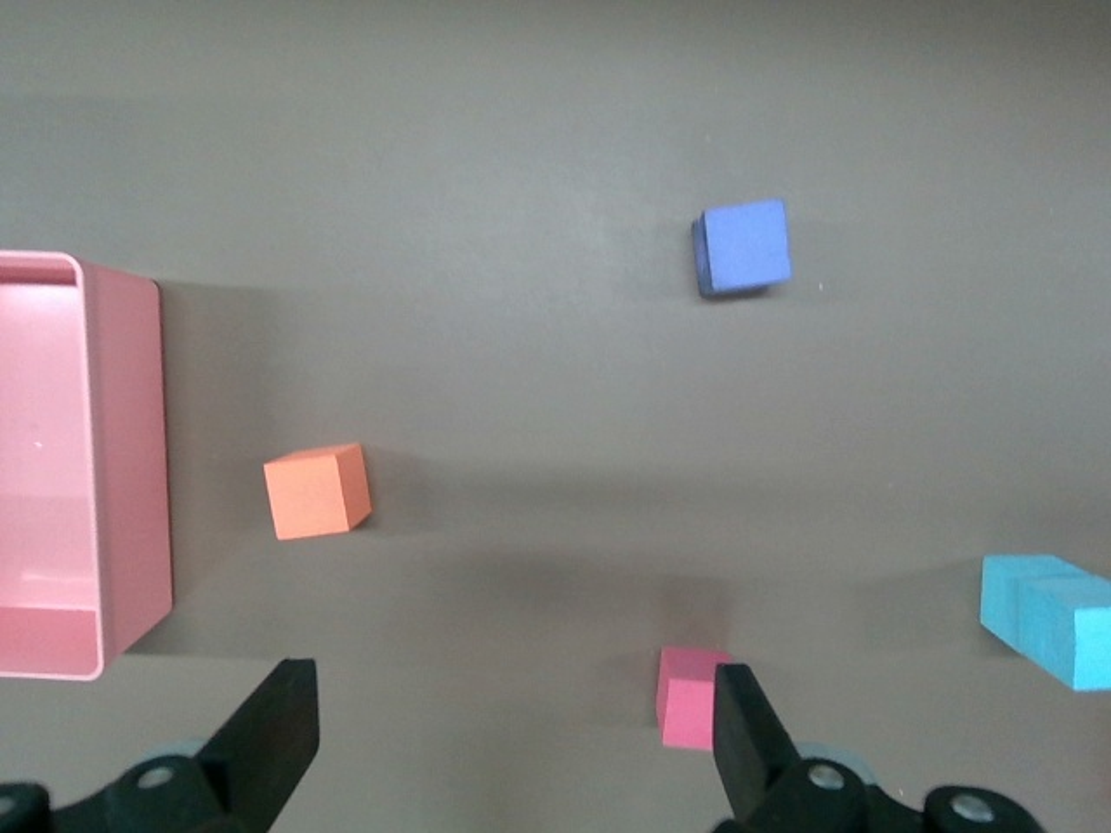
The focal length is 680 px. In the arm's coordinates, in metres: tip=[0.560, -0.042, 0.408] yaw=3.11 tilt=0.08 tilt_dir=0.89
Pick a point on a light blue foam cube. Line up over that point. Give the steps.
Light blue foam cube: at (742, 250)
Going straight down, the gripper lands at: (573, 422)
Gap right in the image ~ 0.128 m
Gap up in the image ~ 0.136 m
Image right, in the arm's axes = (cos(yaw), sin(yaw)) = (cos(3.11), sin(3.11)) = (-1.000, 0.032)
Image up, in the arm's axes = (-sin(yaw), cos(yaw)) = (-0.032, -1.000)
Move = gap right * image right + gap up * image up = 0.128 * (-1.000, 0.032) + 0.136 * (-0.032, -1.000) = (-0.132, -0.132) m
Target = tip + move = (0.560, -0.042) + (-0.132, -0.132) = (0.428, -0.174) m
Length of the move = sqrt((-0.132)**2 + (-0.132)**2) = 0.187 m
Lined up before the move (within 0.02 m)? 0.187 >= 0.02, so no
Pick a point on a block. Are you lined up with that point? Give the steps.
Block: at (318, 486)
Going straight down, the gripper lands at: (573, 422)
Gap right in the image ~ -0.201 m
Gap up in the image ~ -0.040 m
Image right, in the arm's axes = (cos(yaw), sin(yaw)) = (cos(3.11), sin(3.11)) = (-1.000, 0.032)
Image up, in the arm's axes = (-sin(yaw), cos(yaw)) = (-0.032, -1.000)
Move = gap right * image right + gap up * image up = -0.201 * (-1.000, 0.032) + (-0.040) * (-0.032, -1.000) = (0.202, 0.034) m
Target = tip + move = (0.560, -0.042) + (0.202, 0.034) = (0.762, -0.008) m
Length of the move = sqrt(0.202**2 + 0.034**2) = 0.205 m
Lined up (within 0.02 m)? 0.205 >= 0.02, so no
